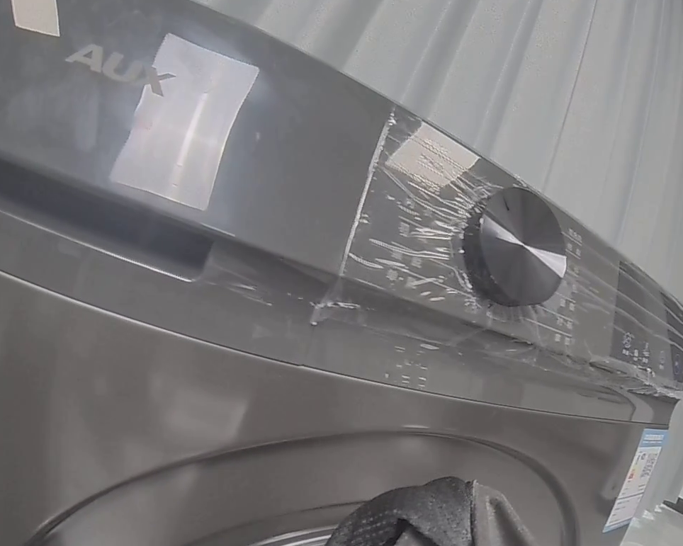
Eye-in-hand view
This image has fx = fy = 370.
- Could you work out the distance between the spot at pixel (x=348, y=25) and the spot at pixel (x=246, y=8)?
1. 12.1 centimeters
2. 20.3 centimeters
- 2
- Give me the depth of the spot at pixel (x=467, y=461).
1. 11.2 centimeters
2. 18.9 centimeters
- 2
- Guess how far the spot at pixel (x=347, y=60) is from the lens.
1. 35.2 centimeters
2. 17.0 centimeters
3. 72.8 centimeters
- 3
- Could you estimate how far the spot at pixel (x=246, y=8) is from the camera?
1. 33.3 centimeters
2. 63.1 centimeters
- 2
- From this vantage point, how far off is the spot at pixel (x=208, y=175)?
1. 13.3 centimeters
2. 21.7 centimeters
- 1
